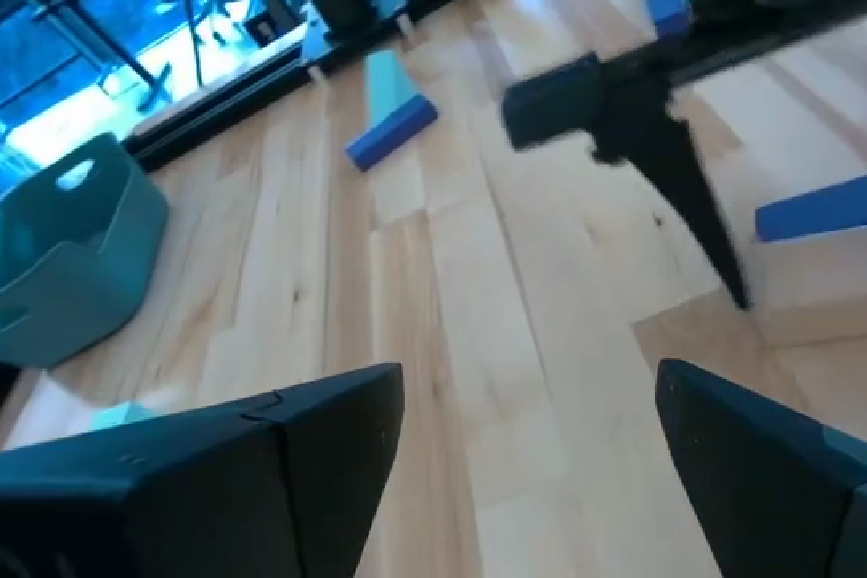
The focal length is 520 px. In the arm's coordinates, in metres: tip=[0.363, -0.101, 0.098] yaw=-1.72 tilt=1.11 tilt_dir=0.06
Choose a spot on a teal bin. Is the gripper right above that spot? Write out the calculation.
Teal bin: pixel (60, 254)
Going straight down, the gripper lands at: (630, 534)
Error right in the image: about -0.344 m
Error up in the image: about 0.203 m
Image right, in the arm's axes = (cos(yaw), sin(yaw)) = (cos(-1.72), sin(-1.72)) = (-0.149, -0.989)
Image up, in the arm's axes = (-sin(yaw), cos(yaw)) = (0.989, -0.149)
Move = error right * image right + error up * image up = -0.344 * (-0.149, -0.989) + 0.203 * (0.989, -0.149) = (0.252, 0.310) m
Target = tip + move = (0.363, -0.101) + (0.252, 0.310) = (0.615, 0.209) m
Distance to move = sqrt(0.252^2 + 0.310^2) = 0.400 m
Lined up (within 0.02 m)? 0.400 >= 0.02, so no
